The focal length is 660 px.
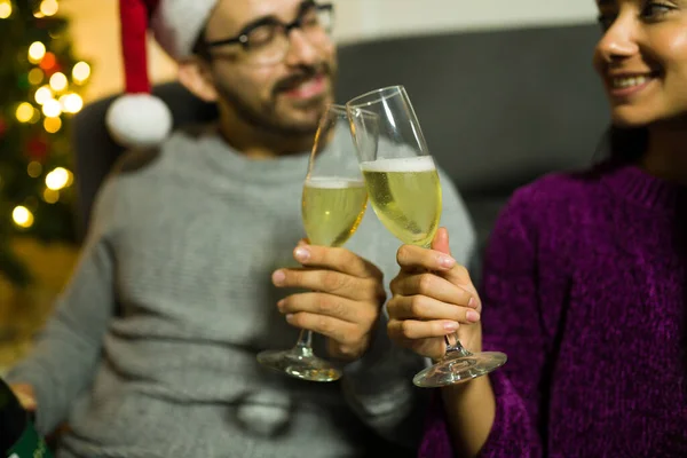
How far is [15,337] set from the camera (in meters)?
3.25

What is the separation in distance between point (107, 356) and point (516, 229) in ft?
3.12

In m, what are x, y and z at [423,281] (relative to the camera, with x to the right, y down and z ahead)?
(0.10, 0.07, 0.83)

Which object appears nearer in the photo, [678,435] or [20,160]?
[678,435]

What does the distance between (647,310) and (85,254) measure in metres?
1.22

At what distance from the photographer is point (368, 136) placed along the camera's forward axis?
2.85ft

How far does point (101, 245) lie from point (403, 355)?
2.57ft

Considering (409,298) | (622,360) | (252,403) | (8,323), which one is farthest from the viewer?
(8,323)

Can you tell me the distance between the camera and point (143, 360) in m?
1.38

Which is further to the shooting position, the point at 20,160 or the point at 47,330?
the point at 20,160

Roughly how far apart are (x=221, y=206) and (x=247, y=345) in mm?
311

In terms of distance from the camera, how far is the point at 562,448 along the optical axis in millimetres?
1067

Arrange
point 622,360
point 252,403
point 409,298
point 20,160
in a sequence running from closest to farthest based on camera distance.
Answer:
point 409,298, point 622,360, point 252,403, point 20,160

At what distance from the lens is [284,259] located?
1328 mm

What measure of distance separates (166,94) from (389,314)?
3.55 ft

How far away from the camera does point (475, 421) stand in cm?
102

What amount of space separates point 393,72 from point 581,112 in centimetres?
48

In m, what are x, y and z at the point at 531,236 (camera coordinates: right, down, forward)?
(0.34, 0.01, 1.17)

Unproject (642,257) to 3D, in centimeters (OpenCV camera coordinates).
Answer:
(48, 4, 105)

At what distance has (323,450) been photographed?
1.26 meters

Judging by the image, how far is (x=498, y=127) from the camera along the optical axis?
5.37 feet

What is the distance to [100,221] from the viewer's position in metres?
1.56
